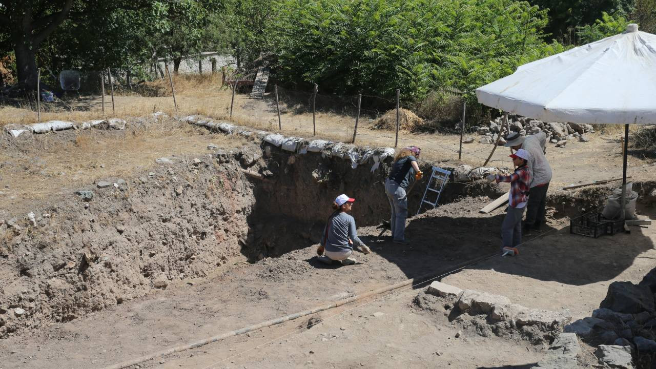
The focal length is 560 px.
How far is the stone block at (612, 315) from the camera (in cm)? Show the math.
Opposite edges: (593, 311), (631, 320)
Real span ≈ 38.1 cm
Span in the image = sqrt((631 - 593)^2 + (320 - 311)^2) = 39 px
Depth = focal length * real span / span in the image = 560 * 38.1 / 39 = 547.1 cm
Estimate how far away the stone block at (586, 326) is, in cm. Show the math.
Opposite edges: (565, 331), (603, 320)
Real span ≈ 36.7 cm
Span in the image = sqrt((603 - 565)^2 + (331 - 320)^2) = 40 px
Depth = focal length * real span / span in the image = 560 * 36.7 / 40 = 513.8 cm
